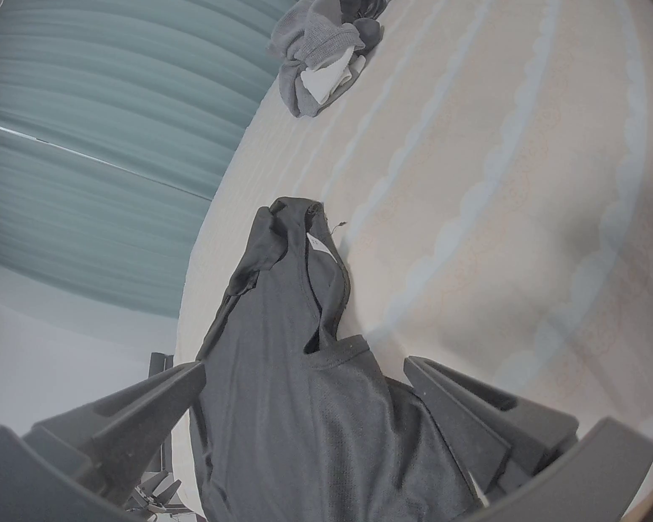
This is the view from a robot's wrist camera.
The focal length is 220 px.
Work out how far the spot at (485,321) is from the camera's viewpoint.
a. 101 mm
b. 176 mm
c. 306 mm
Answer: a
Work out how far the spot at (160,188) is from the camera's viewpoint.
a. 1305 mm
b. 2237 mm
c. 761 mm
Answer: a
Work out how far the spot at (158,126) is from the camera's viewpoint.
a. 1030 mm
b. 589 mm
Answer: a
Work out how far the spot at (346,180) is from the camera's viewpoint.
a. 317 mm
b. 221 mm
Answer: b
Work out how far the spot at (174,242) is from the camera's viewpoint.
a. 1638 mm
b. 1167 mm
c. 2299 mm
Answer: a
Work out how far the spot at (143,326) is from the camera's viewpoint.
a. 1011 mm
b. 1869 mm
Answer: b
